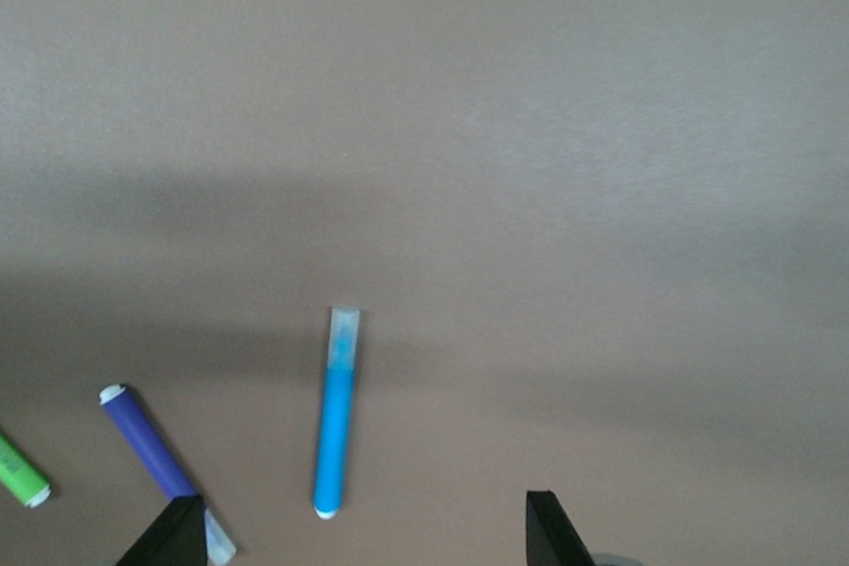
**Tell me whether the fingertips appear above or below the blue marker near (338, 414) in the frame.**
below

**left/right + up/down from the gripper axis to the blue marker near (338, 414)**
left 25 millimetres; down 24 millimetres

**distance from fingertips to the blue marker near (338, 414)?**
159 millimetres

